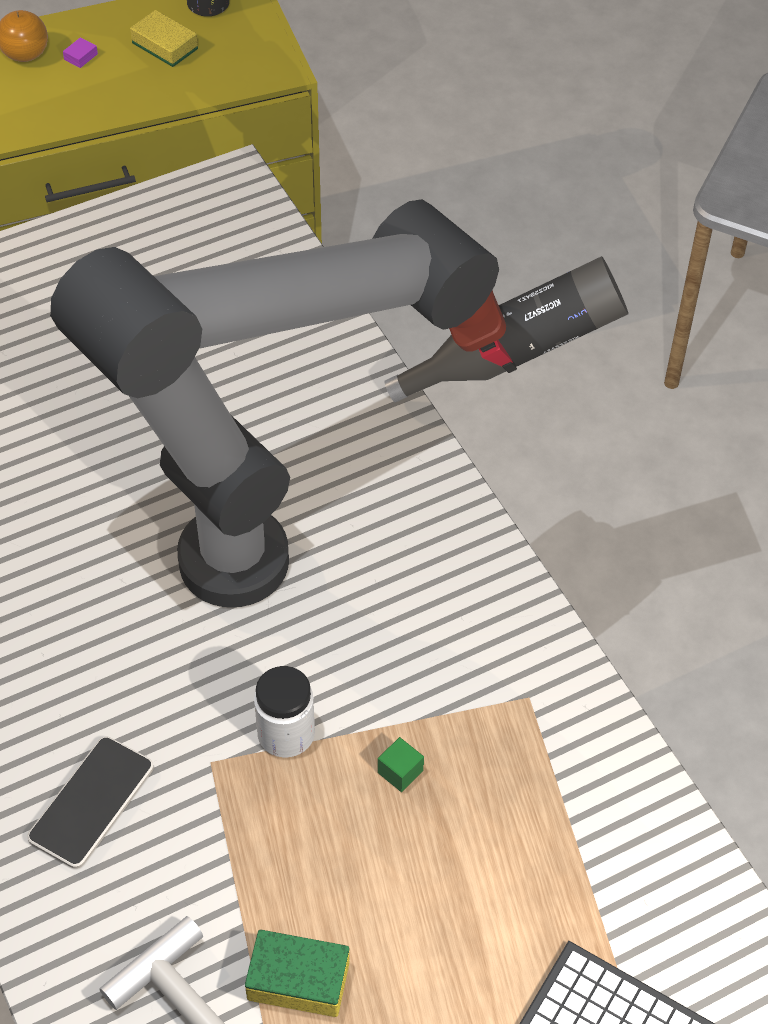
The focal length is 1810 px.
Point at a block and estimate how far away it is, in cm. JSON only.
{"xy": [400, 764], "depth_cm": 189.6}
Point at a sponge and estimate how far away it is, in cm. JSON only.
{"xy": [297, 973], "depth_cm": 175.6}
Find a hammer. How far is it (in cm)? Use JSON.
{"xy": [163, 975], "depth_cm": 176.8}
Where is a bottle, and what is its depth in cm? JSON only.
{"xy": [526, 328], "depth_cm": 213.4}
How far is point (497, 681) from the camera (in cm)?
199.8
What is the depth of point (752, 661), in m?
3.073
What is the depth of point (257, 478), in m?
1.897
